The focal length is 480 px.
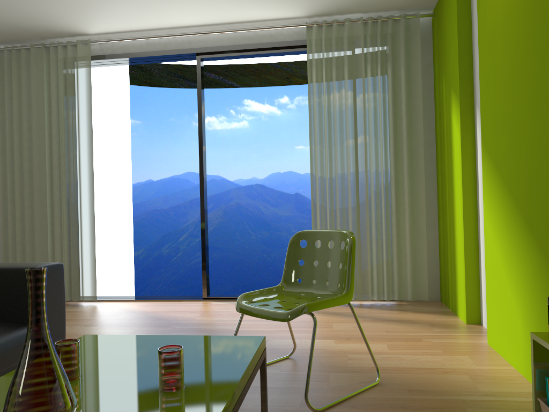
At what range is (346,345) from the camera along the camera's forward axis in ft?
9.89

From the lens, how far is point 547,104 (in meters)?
2.04

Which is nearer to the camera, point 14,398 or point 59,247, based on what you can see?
point 14,398

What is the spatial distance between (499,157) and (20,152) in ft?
14.4

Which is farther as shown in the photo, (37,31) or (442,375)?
(37,31)

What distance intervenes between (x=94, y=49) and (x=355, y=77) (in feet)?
8.64

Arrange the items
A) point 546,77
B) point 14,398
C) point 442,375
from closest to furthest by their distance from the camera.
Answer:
1. point 14,398
2. point 546,77
3. point 442,375

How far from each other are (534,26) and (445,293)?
100 inches

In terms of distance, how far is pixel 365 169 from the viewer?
4296mm

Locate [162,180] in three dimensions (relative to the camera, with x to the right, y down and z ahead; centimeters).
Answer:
(-251, -57, 1062)

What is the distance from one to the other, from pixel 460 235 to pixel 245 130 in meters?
7.82

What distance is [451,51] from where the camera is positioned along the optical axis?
3.69m

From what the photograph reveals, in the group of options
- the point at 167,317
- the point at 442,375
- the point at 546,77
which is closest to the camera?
the point at 546,77

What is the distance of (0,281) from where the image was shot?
2390mm

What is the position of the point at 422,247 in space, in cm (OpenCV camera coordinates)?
(132, 37, 424)

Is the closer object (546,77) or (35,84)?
(546,77)

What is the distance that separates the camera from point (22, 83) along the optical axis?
188 inches

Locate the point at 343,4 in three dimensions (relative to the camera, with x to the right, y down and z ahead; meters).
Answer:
(0.60, -1.75, 4.13)

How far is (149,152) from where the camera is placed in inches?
415

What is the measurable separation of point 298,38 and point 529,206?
9.68ft

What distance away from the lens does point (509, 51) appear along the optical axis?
246 centimetres

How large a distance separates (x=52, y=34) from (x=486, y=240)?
14.0 feet

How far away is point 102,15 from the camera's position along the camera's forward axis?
421 cm
